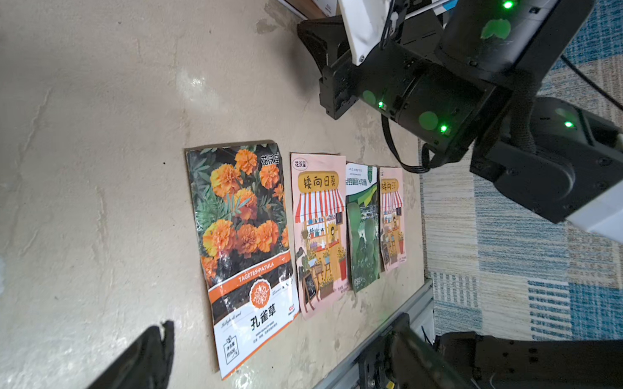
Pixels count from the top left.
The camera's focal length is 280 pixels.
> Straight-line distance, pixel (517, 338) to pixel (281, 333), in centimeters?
Approx. 62.5 cm
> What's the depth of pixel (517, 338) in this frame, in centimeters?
Approx. 67.7 cm
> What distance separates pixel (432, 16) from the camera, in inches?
Approx. 20.2 in
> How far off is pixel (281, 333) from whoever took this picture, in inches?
Approx. 11.6 in
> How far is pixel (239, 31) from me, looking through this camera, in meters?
Approx. 0.257 m
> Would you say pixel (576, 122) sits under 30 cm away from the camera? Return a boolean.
True
